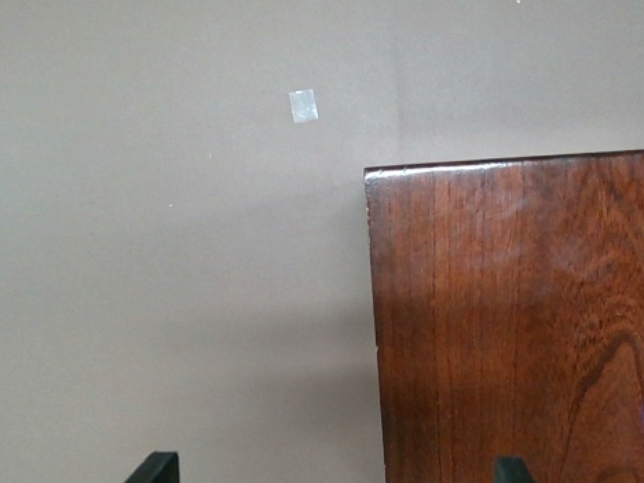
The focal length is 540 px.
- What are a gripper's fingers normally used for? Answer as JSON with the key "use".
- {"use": "grasping and holding objects"}
- Now determine: the spot seen at (x=573, y=370) or the spot at (x=77, y=190), which is farther from the camera?
- The spot at (x=77, y=190), I'd say.
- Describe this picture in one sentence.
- A glossy reddish-brown wooden panel with a visible grain fills the lower right against a plain grey surface, with a small pale square patch above and to its left and two dark tips at the bottom edge.
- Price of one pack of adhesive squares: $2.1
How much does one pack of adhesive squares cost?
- One pack of adhesive squares costs $2.1.
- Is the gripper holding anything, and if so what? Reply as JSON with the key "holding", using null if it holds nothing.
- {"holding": null}
